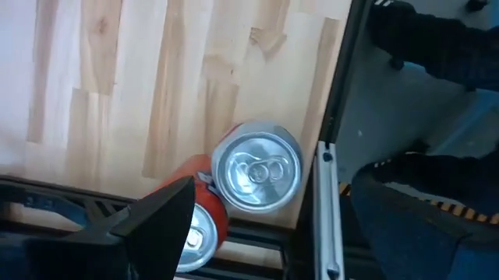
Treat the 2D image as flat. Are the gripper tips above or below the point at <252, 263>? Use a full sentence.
In the 2D image, the gripper tips are above the point at <252, 263>.
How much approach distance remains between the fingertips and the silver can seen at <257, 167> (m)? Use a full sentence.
Depth-wise, along the approach, the silver can seen at <257, 167> lies in front of the fingers by 0.050m.
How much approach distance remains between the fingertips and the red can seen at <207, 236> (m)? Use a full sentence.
Depth-wise, along the approach, the red can seen at <207, 236> lies in front of the fingers by 0.041m.
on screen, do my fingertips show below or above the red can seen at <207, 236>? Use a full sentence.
In the photo, the fingertips are above the red can seen at <207, 236>.
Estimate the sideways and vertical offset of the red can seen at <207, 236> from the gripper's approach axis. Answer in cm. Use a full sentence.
Aligning the claw with the red can seen at <207, 236> in the tool frame takes 4.0cm to the left and 6.2cm down.
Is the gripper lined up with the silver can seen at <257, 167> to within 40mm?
yep
